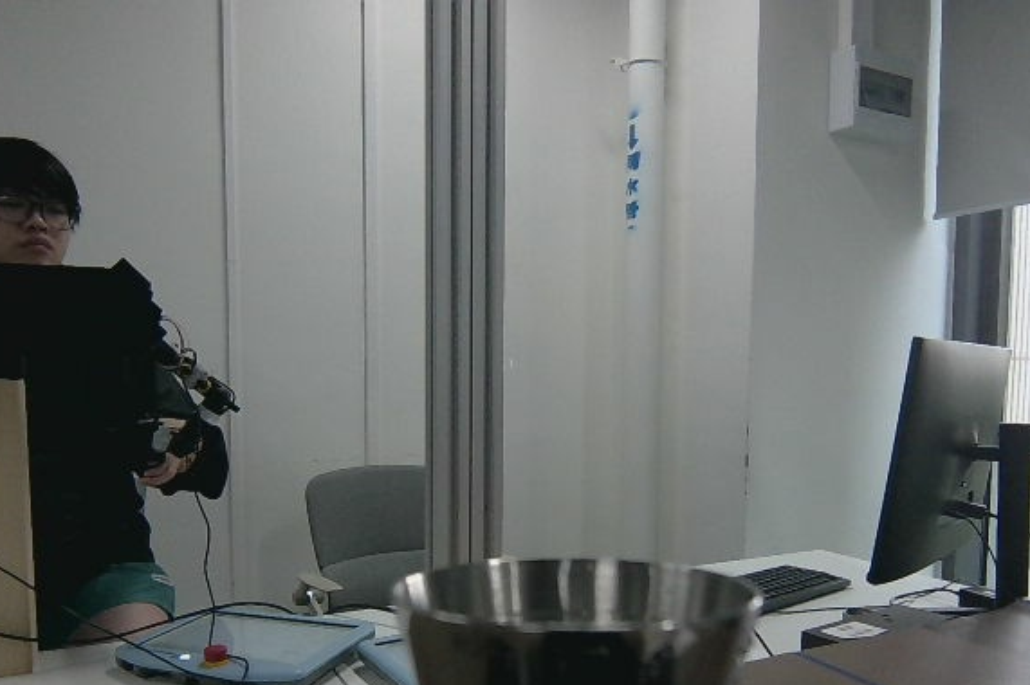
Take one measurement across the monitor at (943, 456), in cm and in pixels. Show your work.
True size ≈ 31.7 cm
Opposite edges: (923, 568), (965, 343)
Size in the image = √((965 - 923)² + (568 - 343)²) = 229 px
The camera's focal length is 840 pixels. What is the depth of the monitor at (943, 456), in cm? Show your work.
Depth = focal length × true size / size in the image = 840 × 31.7 / 229 = 116.3 cm
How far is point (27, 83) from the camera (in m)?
2.20
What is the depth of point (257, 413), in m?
2.53
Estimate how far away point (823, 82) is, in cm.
257.8
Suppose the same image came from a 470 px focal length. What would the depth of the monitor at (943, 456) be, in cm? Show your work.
Depth = focal length × true size / size in the image = 470 × 31.7 / 229 = 65.1 cm
